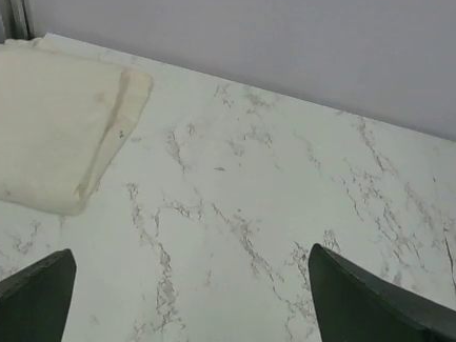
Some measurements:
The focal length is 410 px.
> Test item: indicate whether the cloth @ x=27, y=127 is located left or right of the gripper.
left
> Along the approach direction, how far is the cloth past the fingertips?
286 mm
